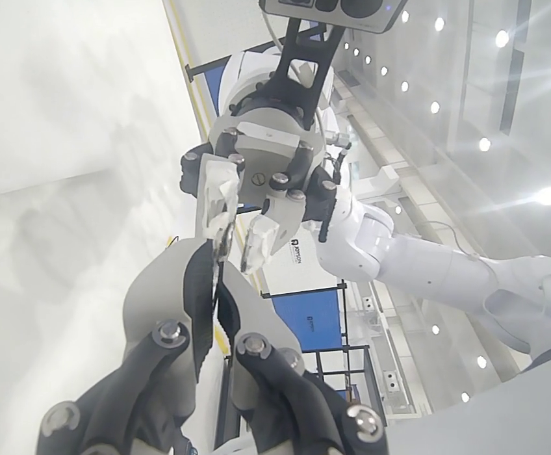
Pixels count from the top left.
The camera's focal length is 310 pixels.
Q: Estimate, in the real 3D scene, the distance from the thin key at (221, 248) to the spot at pixel (251, 125). [cm]
A: 10.5cm
Q: how much further back is the thin key at (221, 248) compared to the spot at pixel (170, 280)
[cm]
A: 2.7cm
Q: The spot at pixel (311, 49) is how far from the camera? [cm]
A: 21.4cm
Q: Measure the straight-line distance from the spot at pixel (406, 316) to the spot at pixel (311, 49). [cm]
A: 640.9cm
Q: Which of the spot at pixel (406, 316) or the spot at pixel (251, 125) is the shorter distance from the camera?
A: the spot at pixel (251, 125)
Q: Looking at this photo, what's the depth of the spot at pixel (311, 82)? [cm]
A: 23.5cm
Q: is the camera less than 33cm away from the spot at pixel (37, 158)
Yes or no?
A: yes
